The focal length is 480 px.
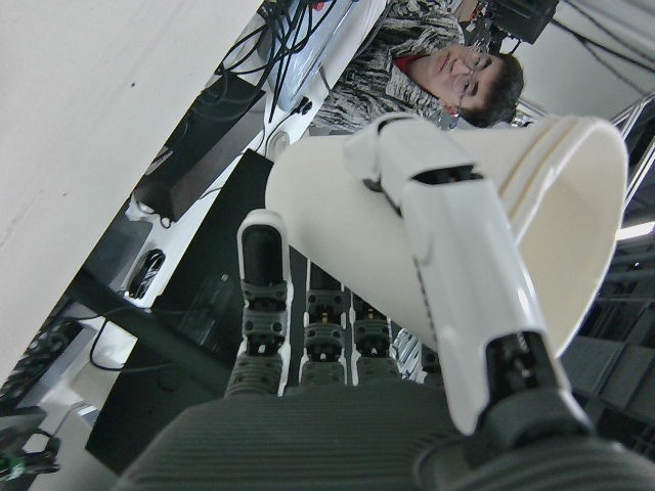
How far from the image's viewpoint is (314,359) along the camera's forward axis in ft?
0.600

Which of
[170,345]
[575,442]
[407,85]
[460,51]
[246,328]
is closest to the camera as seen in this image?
[575,442]

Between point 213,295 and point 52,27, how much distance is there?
0.409 m

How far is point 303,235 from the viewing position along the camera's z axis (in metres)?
0.175

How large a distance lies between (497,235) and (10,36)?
0.336 m

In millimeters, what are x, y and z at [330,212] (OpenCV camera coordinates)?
(0, -12, 159)

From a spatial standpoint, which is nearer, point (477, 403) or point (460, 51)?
point (477, 403)

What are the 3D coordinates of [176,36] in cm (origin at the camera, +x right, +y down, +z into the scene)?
(-13.9, -19.4, 43.3)

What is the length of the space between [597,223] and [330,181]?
0.090 meters

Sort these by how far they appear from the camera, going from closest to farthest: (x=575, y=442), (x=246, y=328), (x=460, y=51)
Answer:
(x=575, y=442), (x=246, y=328), (x=460, y=51)

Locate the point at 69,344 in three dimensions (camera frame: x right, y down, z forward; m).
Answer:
(-0.374, 0.138, 0.683)

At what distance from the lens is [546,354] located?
7.3cm

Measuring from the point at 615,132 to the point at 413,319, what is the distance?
0.078 m

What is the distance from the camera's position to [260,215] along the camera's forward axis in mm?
164

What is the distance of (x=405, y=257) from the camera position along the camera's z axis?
5.37 inches

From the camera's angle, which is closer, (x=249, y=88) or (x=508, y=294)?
(x=508, y=294)

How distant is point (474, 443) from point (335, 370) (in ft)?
0.346

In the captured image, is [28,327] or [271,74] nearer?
[28,327]

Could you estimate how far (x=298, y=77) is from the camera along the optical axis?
86.5 cm

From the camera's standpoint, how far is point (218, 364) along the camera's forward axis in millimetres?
583

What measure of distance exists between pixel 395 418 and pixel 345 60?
3.854 feet

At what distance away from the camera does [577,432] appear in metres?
0.066

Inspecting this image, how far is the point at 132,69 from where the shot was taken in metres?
0.406
